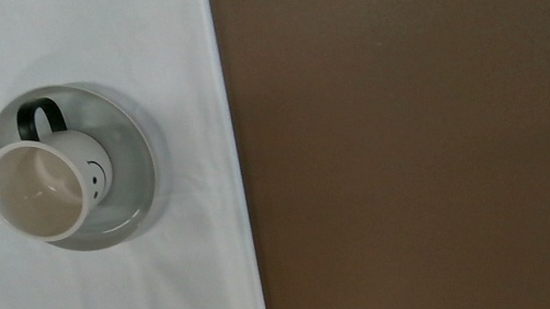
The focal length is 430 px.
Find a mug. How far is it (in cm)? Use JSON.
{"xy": [48, 182], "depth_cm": 46.5}
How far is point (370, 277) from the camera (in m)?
0.49
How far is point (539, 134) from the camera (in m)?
0.42
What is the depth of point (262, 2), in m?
0.39
